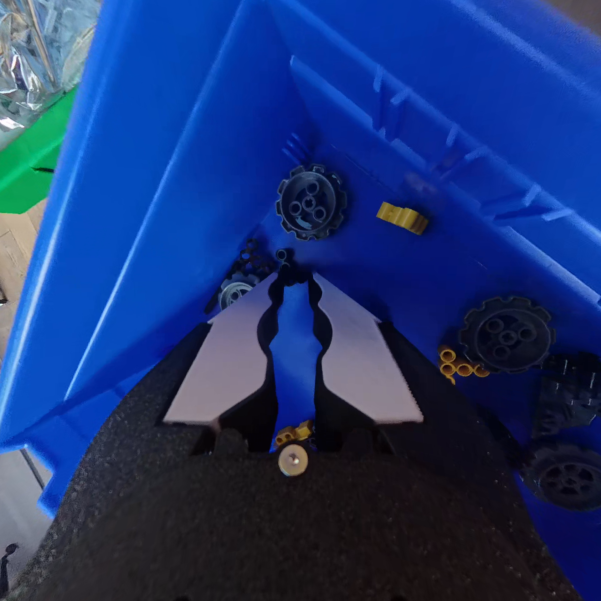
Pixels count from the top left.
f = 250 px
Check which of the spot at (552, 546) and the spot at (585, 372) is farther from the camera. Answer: Probably the spot at (552, 546).
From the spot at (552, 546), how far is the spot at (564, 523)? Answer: Estimated: 1.7 centimeters.
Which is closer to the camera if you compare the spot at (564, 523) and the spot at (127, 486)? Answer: That would be the spot at (127, 486).
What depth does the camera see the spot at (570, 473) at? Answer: 13.1 centimeters, roughly.
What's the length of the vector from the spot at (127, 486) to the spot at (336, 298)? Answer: Close to 8.8 centimeters.
